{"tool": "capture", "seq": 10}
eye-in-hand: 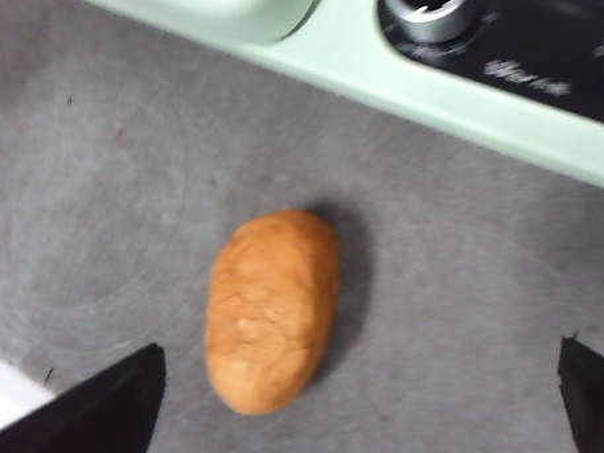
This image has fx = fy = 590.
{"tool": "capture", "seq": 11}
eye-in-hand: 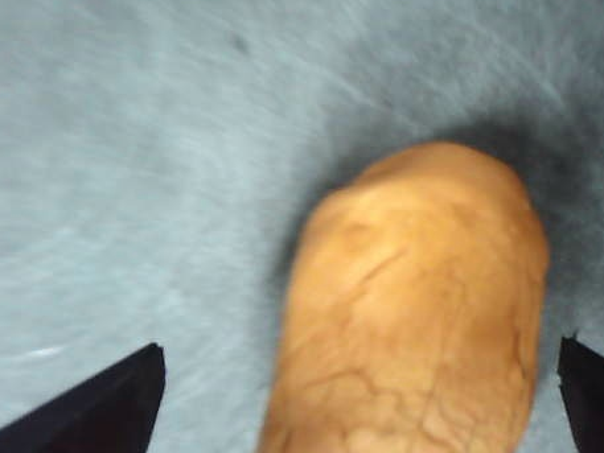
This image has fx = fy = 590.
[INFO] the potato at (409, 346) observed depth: 10.0 centimetres
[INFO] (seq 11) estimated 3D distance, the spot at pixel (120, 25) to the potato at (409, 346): 11.1 centimetres
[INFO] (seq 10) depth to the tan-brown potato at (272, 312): 25.4 centimetres
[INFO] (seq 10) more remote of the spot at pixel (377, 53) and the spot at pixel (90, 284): the spot at pixel (90, 284)
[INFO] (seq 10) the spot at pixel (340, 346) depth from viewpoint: 28.7 centimetres
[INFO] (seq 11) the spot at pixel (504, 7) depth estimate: 13.2 centimetres
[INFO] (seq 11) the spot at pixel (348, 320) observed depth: 10.2 centimetres
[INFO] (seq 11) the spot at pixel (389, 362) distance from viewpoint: 10.1 centimetres
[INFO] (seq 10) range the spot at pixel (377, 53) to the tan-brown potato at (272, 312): 11.5 centimetres
